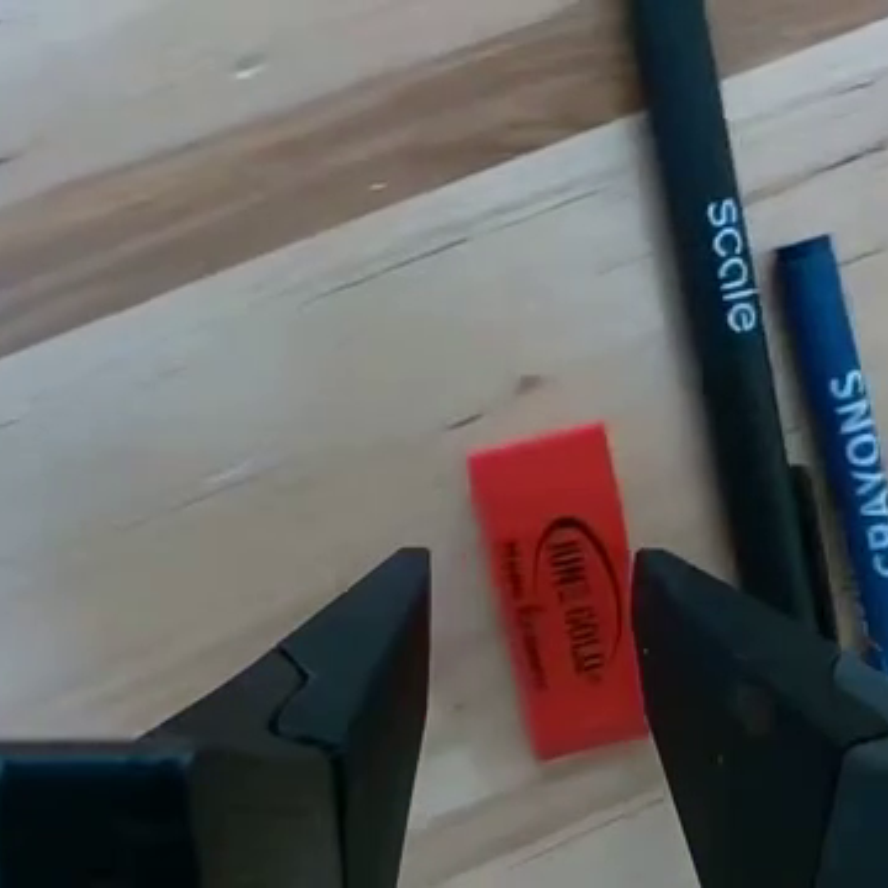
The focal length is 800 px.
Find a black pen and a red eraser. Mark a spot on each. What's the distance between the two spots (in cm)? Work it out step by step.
Black pen: at (714, 294), depth ≈ 11.0 cm
Red eraser: at (556, 593), depth ≈ 11.5 cm
Gap across the image ≈ 4.7 cm
Depth gap = 11.5 - 11.0 = 0.5 cm
Total distance = √(gap across the image² + depth gap²) = √(4.7² + 0.5²) = 4.7 cm
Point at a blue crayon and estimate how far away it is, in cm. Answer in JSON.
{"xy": [849, 469], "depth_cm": 11.5}
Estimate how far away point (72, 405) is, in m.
0.11
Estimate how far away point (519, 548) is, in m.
0.11
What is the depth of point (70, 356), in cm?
10.7
